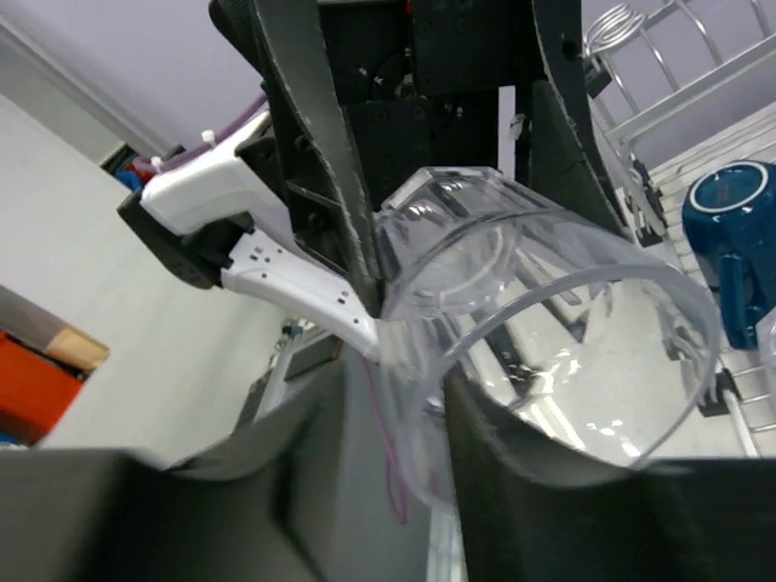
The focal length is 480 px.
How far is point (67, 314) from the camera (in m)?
2.13
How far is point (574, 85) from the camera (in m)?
0.17
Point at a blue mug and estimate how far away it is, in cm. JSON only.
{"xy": [729, 211], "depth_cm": 31.4}
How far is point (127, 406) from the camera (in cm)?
204.4
